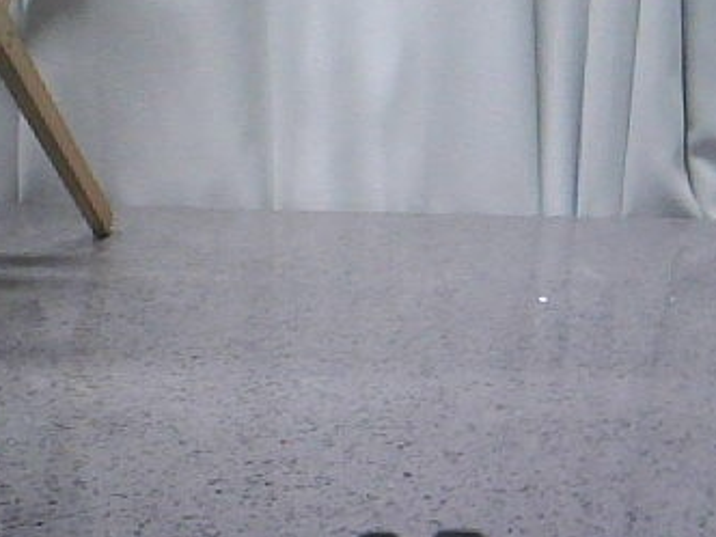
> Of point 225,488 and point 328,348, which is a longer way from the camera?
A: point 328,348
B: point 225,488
A
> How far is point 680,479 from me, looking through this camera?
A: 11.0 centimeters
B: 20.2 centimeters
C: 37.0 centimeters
C
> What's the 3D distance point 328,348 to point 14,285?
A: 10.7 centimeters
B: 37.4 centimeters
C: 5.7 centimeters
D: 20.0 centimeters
D
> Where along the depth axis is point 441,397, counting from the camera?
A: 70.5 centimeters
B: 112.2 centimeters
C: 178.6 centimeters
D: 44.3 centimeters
D
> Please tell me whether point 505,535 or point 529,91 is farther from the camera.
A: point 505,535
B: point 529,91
B
